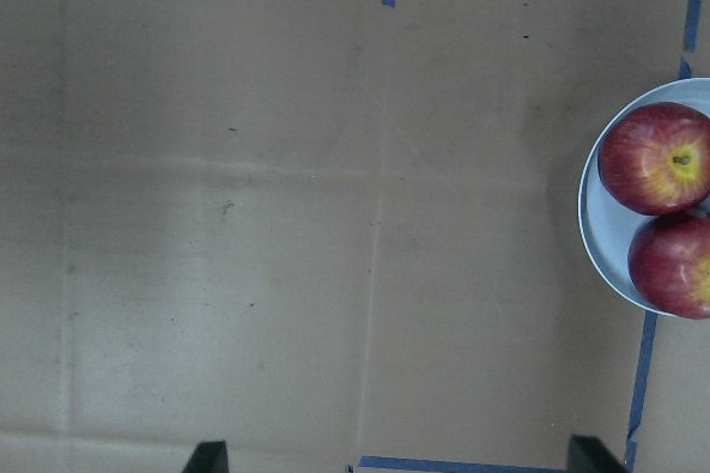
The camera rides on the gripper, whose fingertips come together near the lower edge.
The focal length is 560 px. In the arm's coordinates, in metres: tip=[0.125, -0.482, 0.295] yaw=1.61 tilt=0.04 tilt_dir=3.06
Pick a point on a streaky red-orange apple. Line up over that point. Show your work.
Streaky red-orange apple: pixel (663, 155)
Where the gripper would land: (369, 302)
Error right in the picture ≈ 0.195 m
Error up in the picture ≈ 0.106 m
Picture right, in the arm's axes = (cos(yaw), sin(yaw)) = (cos(1.61), sin(1.61)) = (-0.039, 0.999)
Picture up, in the arm's axes = (-sin(yaw), cos(yaw)) = (-0.999, -0.039)
Move = error right · picture right + error up · picture up = 0.195 · (-0.039, 0.999) + 0.106 · (-0.999, -0.039) = (-0.113, 0.191) m
Goal = tip + move = (0.125, -0.482) + (-0.113, 0.191) = (0.012, -0.291) m
Distance to move = √((-0.113)² + 0.191²) = 0.222 m
Lined up to begin with (within 0.02 m)? 0.222 ≥ 0.02, so no
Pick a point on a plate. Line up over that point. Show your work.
Plate: pixel (610, 224)
Where the gripper would land: (369, 302)
Error right in the picture ≈ 0.189 m
Error up in the picture ≈ 0.060 m
Picture right, in the arm's axes = (cos(yaw), sin(yaw)) = (cos(1.61), sin(1.61)) = (-0.039, 0.999)
Picture up, in the arm's axes = (-sin(yaw), cos(yaw)) = (-0.999, -0.039)
Move = error right · picture right + error up · picture up = 0.189 · (-0.039, 0.999) + 0.060 · (-0.999, -0.039) = (-0.067, 0.186) m
Goal = tip + move = (0.125, -0.482) + (-0.067, 0.186) = (0.058, -0.296) m
Distance to move = √((-0.067)² + 0.186²) = 0.198 m
Lined up to begin with (within 0.02 m)? 0.198 ≥ 0.02, so no
